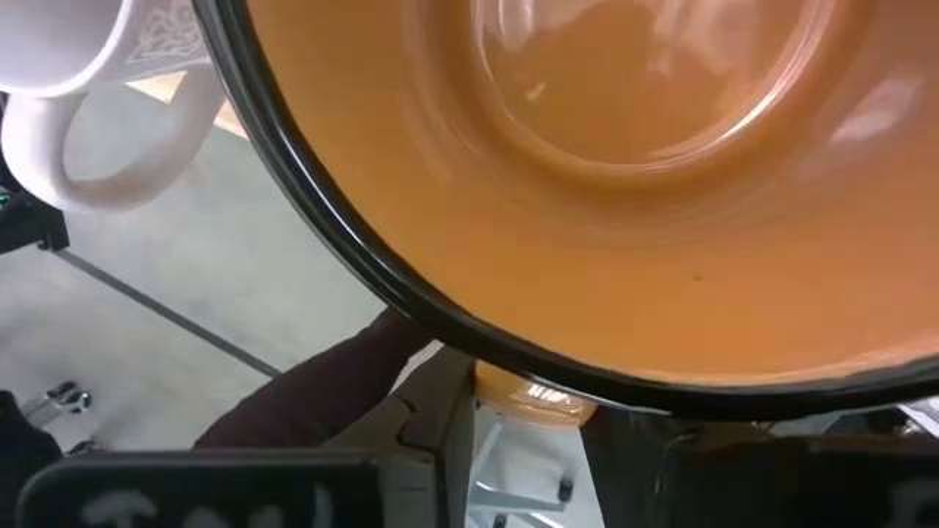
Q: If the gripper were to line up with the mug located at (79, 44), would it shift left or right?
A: Left.
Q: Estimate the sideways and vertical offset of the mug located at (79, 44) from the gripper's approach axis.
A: 9.6 centimeters to the left; 6.5 centimeters up.
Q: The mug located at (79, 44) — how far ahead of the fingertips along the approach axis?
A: About 1.7 centimeters.
